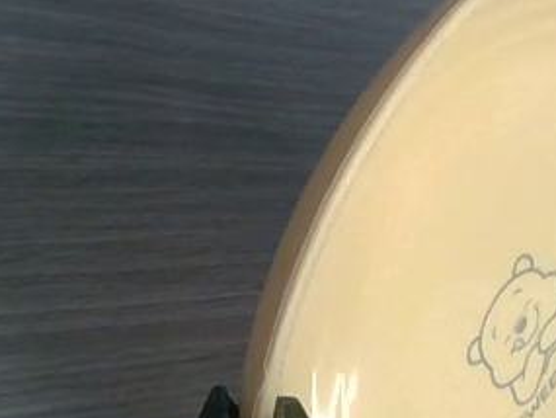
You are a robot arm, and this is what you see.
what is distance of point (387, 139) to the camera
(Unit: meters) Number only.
0.150
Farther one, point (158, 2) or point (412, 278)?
point (158, 2)
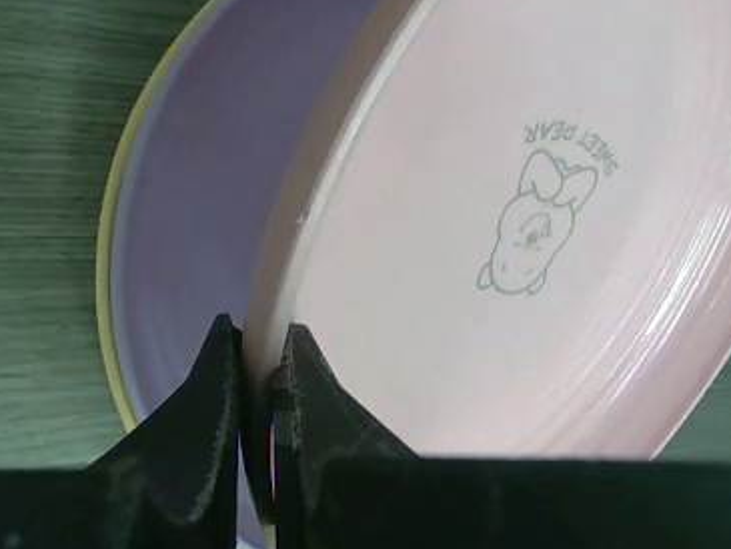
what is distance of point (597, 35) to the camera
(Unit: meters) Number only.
0.178
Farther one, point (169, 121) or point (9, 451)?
point (9, 451)
